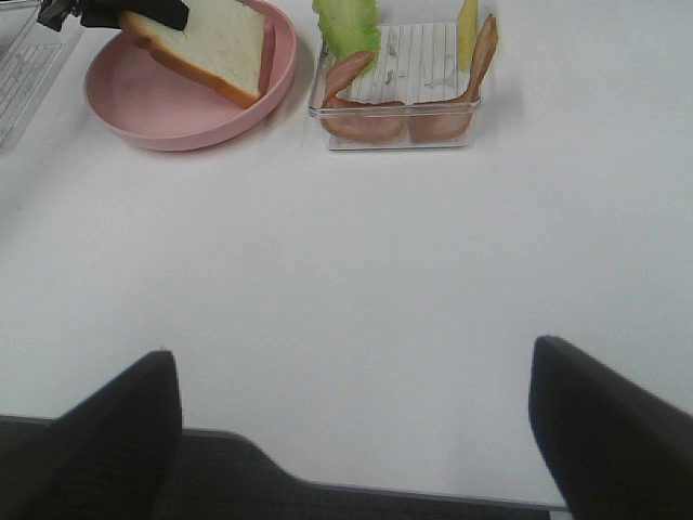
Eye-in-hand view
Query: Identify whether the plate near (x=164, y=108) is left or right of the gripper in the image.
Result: left
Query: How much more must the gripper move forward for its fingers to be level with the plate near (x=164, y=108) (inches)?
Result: 16.5 in
